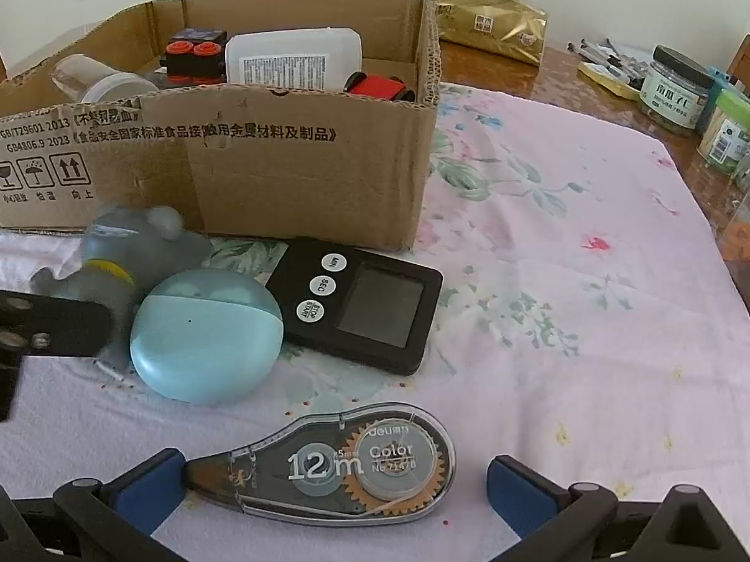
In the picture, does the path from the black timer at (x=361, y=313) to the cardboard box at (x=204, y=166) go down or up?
Up
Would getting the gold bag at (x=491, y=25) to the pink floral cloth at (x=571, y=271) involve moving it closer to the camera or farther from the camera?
Closer
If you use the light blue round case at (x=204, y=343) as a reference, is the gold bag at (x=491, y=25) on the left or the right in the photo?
Right
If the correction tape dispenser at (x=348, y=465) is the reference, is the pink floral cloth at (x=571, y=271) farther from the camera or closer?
Farther
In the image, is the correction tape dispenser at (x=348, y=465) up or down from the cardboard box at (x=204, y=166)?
Down
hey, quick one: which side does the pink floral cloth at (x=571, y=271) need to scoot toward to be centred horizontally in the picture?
Left
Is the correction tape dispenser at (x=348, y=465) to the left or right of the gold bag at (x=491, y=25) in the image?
Left
